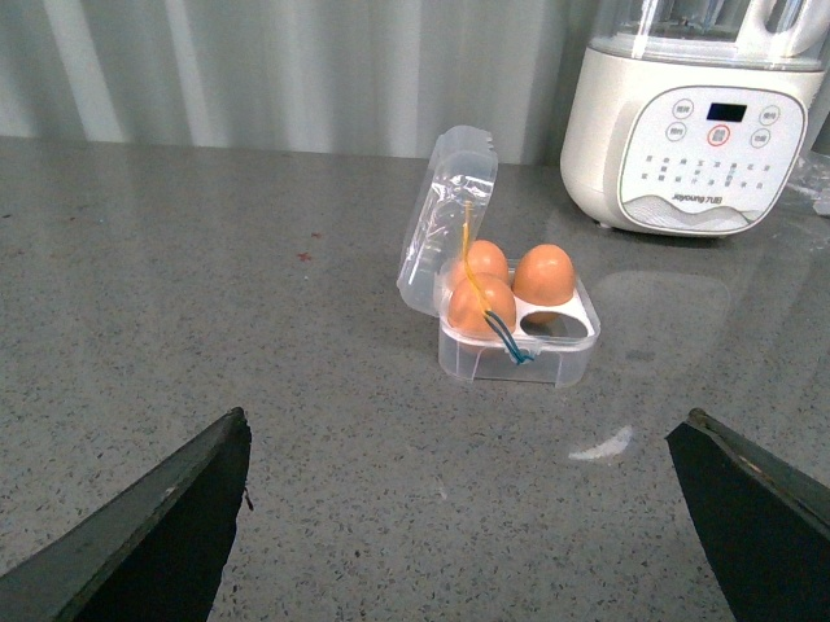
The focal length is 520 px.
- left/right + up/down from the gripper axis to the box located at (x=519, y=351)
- 5.3 cm right, 9.8 cm down
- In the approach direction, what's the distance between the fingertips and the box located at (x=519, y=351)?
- 17.4 cm
